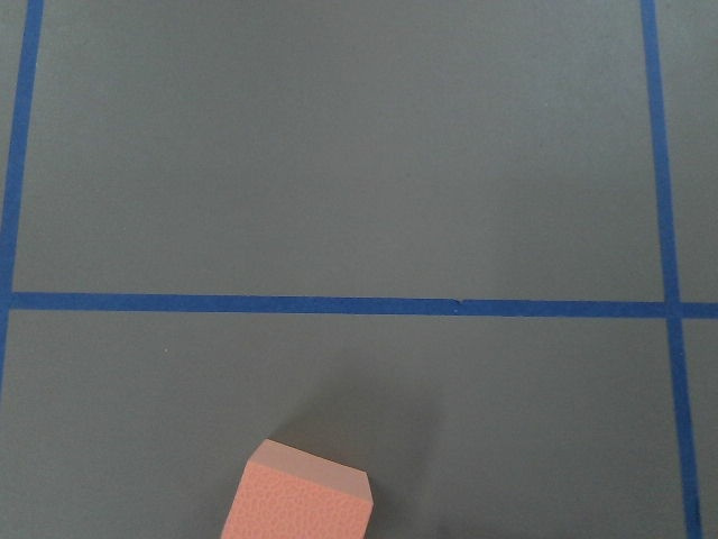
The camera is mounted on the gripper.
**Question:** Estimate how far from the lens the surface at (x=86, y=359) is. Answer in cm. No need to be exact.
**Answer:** I'd say 29 cm.

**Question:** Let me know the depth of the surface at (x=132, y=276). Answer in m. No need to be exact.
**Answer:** It's roughly 0.30 m from the lens.

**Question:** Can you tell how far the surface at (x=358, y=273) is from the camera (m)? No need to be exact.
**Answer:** Depth: 0.30 m.

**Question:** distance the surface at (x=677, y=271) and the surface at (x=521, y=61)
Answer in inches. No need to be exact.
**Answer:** My estimate is 6 in.

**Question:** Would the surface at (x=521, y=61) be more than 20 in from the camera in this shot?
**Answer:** No.

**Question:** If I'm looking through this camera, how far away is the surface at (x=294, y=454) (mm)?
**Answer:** The surface at (x=294, y=454) sits about 273 mm away.

